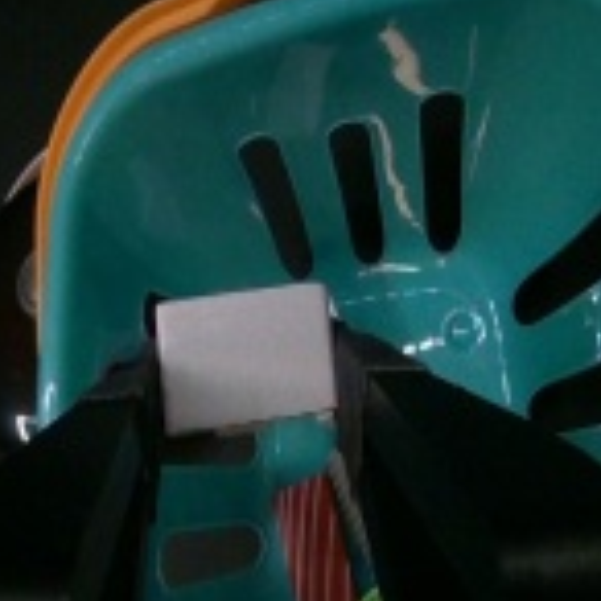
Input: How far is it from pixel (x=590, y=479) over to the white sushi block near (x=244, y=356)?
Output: 2.7 in
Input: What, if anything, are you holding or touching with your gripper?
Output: I am holding a white, box-shaped block between my gripper's fingers.
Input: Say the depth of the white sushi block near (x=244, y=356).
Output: 5.3 in
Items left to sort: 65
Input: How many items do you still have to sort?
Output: 65 items
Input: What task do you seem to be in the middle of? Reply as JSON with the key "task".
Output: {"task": "moving a white block into or out of a teal basket"}
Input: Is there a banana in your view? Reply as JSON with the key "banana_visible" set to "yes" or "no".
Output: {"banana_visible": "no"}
